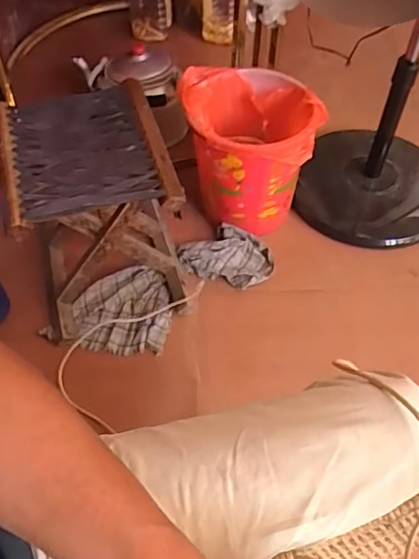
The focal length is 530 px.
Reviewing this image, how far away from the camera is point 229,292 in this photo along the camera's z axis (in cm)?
103.8

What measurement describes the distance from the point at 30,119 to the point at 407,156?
2.914ft

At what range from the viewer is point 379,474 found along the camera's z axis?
1.199 feet

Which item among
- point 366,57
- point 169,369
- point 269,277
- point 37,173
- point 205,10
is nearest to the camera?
point 37,173

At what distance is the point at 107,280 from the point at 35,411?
735 mm

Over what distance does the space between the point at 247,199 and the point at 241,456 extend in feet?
2.348

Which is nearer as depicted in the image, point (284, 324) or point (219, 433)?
point (219, 433)

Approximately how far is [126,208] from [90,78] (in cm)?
52.5

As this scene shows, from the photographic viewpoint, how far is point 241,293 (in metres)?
1.038

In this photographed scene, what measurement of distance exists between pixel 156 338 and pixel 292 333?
253 mm

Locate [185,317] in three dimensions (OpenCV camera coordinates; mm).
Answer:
(-44, 71, 1002)

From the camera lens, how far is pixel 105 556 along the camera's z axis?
0.292 meters

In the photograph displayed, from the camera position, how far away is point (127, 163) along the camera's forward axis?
2.699 ft

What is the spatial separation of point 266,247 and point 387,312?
271mm

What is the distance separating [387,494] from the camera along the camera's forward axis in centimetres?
36.4

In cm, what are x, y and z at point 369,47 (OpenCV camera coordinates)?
(41.0, -59.7, 135.8)

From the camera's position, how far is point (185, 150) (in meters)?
1.309

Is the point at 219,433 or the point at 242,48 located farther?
the point at 242,48

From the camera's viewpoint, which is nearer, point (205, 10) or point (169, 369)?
point (169, 369)

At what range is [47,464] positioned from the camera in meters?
0.303

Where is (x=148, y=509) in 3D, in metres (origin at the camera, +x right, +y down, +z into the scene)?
(-0.035, 0.133, 0.309)

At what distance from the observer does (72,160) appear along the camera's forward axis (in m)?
0.833

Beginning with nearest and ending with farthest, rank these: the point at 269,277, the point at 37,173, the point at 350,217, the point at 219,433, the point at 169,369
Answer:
1. the point at 219,433
2. the point at 37,173
3. the point at 169,369
4. the point at 269,277
5. the point at 350,217
